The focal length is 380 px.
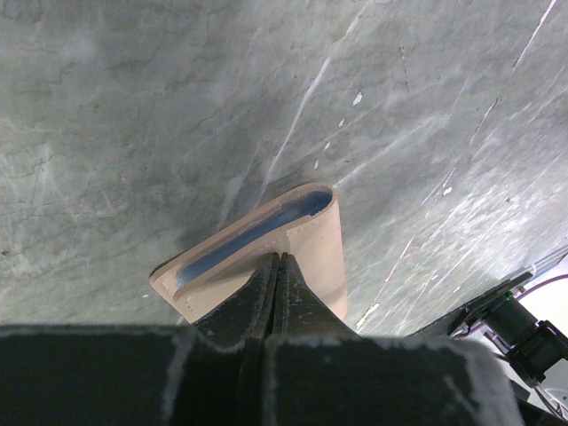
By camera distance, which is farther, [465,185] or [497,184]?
[497,184]

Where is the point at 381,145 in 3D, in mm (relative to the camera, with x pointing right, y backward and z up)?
(43, -169, 30)

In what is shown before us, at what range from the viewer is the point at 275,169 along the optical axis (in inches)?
5.67

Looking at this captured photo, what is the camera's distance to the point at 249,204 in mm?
150

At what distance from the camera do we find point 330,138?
0.149 metres

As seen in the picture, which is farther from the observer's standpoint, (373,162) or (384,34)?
(373,162)

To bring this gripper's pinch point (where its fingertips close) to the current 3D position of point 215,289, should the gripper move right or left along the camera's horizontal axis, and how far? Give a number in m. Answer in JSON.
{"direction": "left", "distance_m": 0.024}

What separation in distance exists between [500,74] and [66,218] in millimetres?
196

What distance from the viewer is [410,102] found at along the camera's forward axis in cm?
16.0

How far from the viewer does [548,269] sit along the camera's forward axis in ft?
2.487

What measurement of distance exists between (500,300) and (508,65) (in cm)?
53.1

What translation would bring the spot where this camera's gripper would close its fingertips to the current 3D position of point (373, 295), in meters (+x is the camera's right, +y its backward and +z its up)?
(0.071, -0.149, -0.047)

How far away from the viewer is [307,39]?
0.114m

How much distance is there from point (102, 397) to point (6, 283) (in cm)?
10.9

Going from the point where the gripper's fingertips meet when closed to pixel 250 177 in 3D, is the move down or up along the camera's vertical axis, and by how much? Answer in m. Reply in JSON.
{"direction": "up", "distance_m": 0.031}

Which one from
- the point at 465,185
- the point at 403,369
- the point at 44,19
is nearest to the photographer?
the point at 403,369

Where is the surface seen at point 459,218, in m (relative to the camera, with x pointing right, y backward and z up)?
(0.134, -0.287, -0.004)

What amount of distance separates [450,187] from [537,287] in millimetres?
762

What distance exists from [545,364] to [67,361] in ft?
2.108

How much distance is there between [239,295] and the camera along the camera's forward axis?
100 mm

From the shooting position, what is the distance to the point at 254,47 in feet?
0.351

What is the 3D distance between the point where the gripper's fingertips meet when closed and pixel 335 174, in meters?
0.046

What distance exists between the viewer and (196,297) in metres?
0.143

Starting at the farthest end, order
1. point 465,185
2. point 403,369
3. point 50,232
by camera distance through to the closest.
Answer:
point 465,185 > point 50,232 > point 403,369

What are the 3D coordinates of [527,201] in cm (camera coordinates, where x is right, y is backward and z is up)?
(23.4, -35.8, 1.1)

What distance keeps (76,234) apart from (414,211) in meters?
0.187

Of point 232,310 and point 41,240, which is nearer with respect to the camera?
point 232,310
